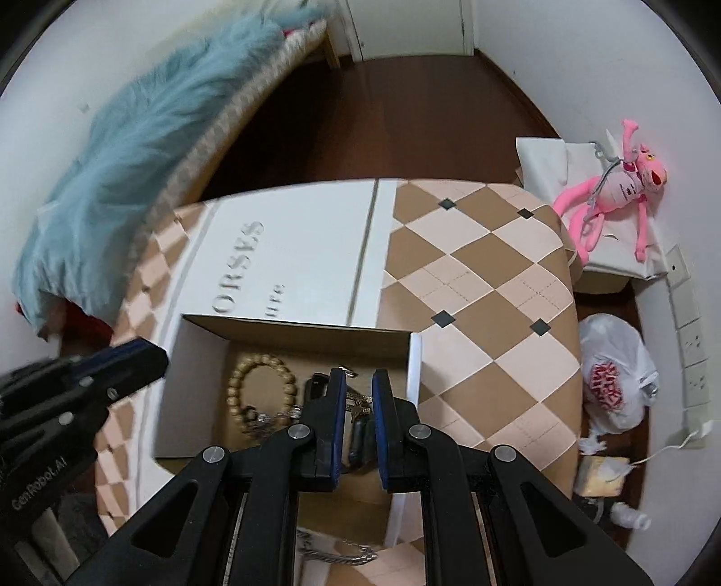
From the open cardboard box near (198, 361) to point (321, 334) it is 120 mm.
The z-distance from the camera to the black watch near (358, 440) is 162 mm.
The distance between the camera and point (219, 366) comes out to 229 mm.
The distance between the lens and point (321, 334) is 170 mm.
The range from the camera to the open cardboard box near (198, 361) is 204 mm.
The nearer to the camera, of point (330, 442) and the checkered table near (487, 289), is point (330, 442).
The checkered table near (487, 289) lies at a distance from the black watch near (358, 440) of about 155 mm.
